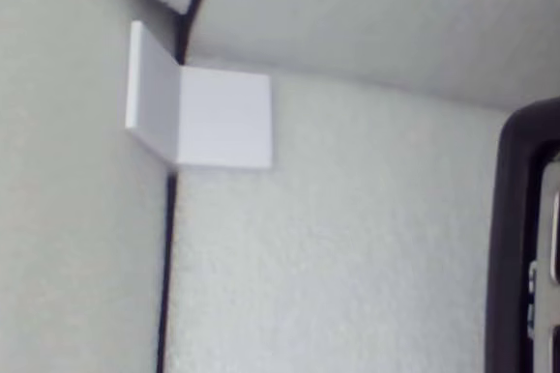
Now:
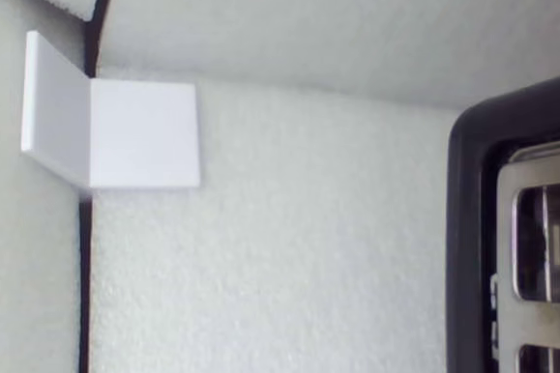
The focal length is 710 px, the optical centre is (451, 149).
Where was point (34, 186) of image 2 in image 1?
[132, 159]
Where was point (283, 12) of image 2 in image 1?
[356, 14]
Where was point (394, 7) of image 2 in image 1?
[455, 13]
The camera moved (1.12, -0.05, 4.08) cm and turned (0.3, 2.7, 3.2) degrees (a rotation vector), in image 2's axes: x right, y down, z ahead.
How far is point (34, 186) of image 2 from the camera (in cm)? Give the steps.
Match in image 1: (132, 159)
Lens distortion: too large to triangulate
Depth ≈ 39.5 cm
